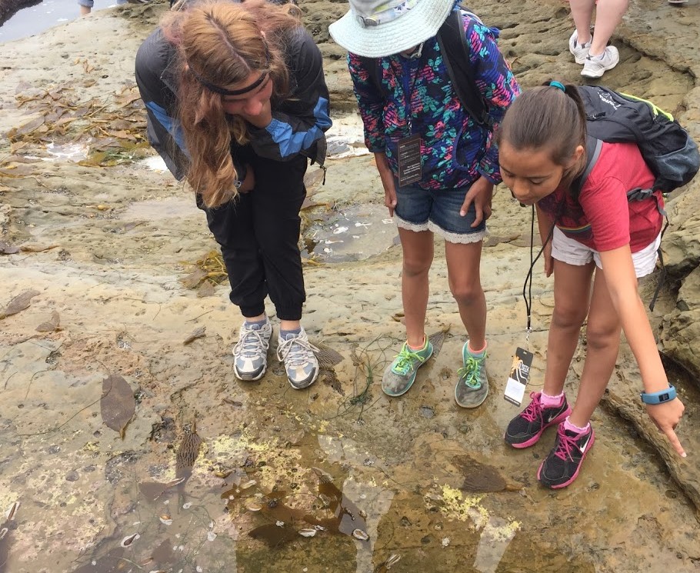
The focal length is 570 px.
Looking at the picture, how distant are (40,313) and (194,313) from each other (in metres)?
0.80

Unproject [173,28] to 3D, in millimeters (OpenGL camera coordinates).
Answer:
(-571, 833, -1853)

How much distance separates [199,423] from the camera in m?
2.52

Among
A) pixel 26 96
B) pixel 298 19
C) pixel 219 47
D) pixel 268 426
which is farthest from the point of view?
pixel 26 96

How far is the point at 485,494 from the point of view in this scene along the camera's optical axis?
2.19 metres

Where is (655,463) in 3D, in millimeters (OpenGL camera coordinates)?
(1178, -683, -2213)

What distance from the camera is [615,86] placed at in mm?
5289

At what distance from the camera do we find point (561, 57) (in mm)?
5730

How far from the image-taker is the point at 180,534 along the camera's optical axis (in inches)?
81.5

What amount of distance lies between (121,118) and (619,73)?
215 inches

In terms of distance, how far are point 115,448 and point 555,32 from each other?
5885mm

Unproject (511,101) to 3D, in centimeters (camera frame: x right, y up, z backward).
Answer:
(54, 62, -192)

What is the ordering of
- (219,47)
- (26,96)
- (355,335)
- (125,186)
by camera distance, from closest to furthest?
(219,47) < (355,335) < (125,186) < (26,96)

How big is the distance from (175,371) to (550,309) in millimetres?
1946

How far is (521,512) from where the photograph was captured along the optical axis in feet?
6.97

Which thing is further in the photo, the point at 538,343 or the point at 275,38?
the point at 538,343

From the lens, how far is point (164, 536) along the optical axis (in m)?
2.06

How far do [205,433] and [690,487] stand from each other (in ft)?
6.23

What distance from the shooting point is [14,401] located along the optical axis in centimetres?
254

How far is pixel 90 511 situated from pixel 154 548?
0.31 meters

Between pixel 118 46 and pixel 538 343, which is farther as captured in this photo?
pixel 118 46

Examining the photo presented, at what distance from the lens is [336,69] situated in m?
7.21

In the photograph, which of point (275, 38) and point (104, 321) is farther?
point (104, 321)
